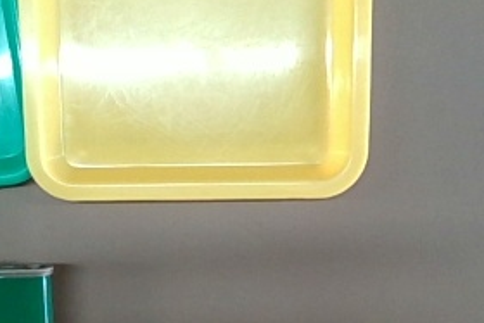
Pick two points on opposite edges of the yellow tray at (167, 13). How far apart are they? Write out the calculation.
Actual size ≈ 26.5 cm
Endpoints: (19, 13), (370, 13)
Size in the image = 370 - 19 = 351 px
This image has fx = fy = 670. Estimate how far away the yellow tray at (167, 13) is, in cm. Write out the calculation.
Distance = focal length * actual size / size in the image = 670 * 26.5 / 351 = 50.6 cm
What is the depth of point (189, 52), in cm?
53.1
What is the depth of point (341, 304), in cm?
56.6
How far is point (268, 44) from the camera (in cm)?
52.9
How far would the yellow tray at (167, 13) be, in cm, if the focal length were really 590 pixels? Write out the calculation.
Distance = focal length * actual size / size in the image = 590 * 26.5 / 351 = 44.5 cm
